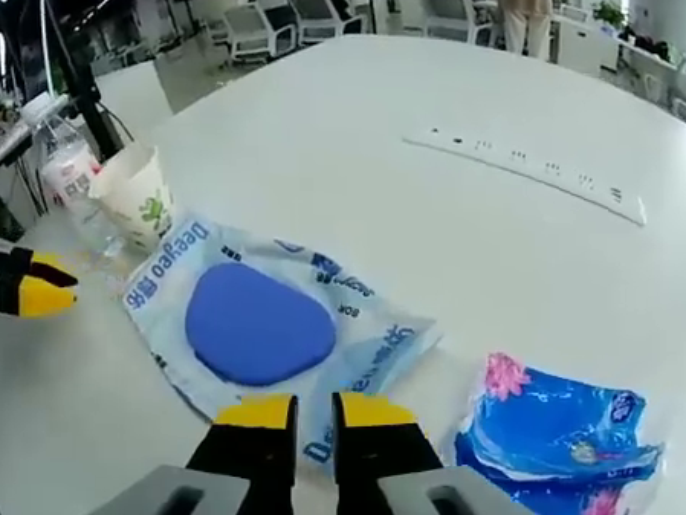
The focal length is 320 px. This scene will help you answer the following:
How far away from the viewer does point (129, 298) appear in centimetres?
20.7

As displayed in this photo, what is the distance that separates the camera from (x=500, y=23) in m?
1.75

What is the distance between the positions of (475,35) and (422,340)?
2.53m

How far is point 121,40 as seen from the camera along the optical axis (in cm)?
345.6

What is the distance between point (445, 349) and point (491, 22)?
273.8cm

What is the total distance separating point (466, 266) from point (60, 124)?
349mm

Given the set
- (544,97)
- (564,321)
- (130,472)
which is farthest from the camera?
(544,97)

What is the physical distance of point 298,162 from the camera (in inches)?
12.96

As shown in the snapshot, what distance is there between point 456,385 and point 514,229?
13.9 cm

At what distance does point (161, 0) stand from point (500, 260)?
19.958 ft

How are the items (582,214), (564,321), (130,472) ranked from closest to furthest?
(130,472) → (564,321) → (582,214)

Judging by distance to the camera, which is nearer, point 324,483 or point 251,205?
point 324,483

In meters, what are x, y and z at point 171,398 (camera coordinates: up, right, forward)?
(-0.090, -0.104, 0.168)

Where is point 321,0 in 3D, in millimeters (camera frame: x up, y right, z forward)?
(2025, -103, 1967)

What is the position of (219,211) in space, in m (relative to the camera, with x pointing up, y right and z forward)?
(0.043, -0.116, 0.288)

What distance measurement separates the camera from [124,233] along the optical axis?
0.23 m

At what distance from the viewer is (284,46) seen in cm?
246.9

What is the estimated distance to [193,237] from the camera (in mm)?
238

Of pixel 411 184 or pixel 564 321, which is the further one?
pixel 411 184

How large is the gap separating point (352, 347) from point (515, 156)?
10.67 inches

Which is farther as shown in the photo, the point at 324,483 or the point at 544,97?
the point at 544,97

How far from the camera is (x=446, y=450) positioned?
0.460 ft

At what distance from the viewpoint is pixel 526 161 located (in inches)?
11.71
